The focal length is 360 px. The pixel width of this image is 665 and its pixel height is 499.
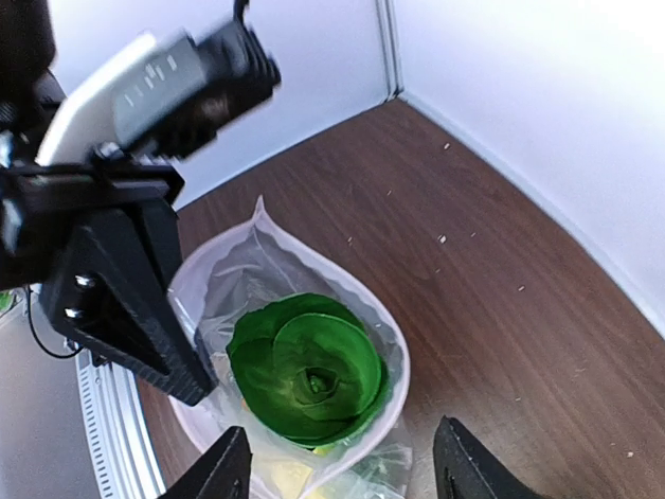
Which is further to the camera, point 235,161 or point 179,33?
point 235,161

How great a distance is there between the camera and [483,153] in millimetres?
608

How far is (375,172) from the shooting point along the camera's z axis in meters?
0.627

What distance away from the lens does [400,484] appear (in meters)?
0.349

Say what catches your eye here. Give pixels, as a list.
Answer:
- green vegetable (309, 379)

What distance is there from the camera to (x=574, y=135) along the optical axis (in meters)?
0.411

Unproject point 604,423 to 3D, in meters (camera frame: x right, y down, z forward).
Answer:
(0.339, 0.218, 0.323)

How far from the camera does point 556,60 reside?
37.0 centimetres

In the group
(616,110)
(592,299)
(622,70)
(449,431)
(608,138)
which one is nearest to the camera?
(449,431)

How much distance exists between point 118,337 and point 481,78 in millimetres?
618

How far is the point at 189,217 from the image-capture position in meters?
0.657

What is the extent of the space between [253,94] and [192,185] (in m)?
0.643

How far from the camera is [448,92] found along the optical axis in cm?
63.2

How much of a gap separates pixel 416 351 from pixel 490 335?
0.329ft

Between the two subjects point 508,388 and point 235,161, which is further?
point 235,161

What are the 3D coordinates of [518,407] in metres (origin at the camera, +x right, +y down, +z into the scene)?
(0.225, 0.192, 0.367)

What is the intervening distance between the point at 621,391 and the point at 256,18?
0.809 meters

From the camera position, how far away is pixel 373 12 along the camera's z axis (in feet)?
2.066
